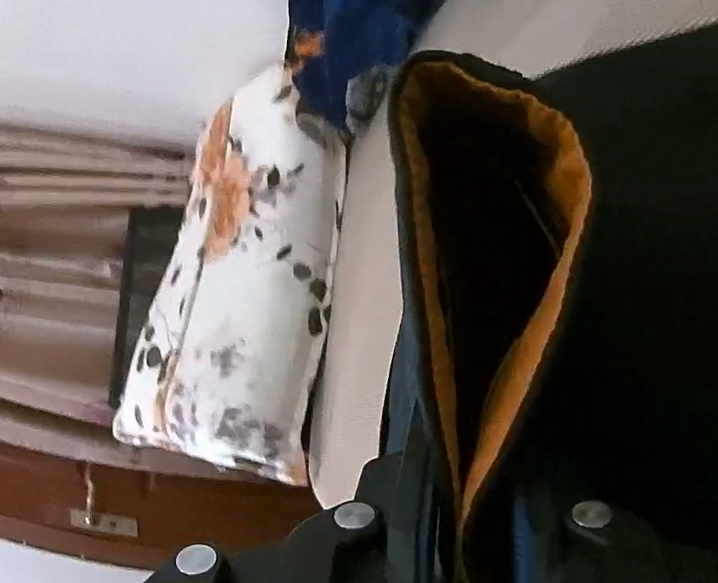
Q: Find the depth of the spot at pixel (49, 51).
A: About 80.4 centimetres from the camera.
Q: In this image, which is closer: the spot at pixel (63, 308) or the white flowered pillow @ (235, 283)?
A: It's the white flowered pillow @ (235, 283).
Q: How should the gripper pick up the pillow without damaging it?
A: Pinch the fabric gently and lift slowly
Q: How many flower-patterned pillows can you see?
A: One
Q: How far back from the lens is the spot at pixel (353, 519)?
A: About 8.0 centimetres from the camera.
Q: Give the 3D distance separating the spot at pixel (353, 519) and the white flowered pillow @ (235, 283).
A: I get 65.4 centimetres.
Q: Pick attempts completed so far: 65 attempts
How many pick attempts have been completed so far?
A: 65 attempts
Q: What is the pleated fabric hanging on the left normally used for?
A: Covering a window
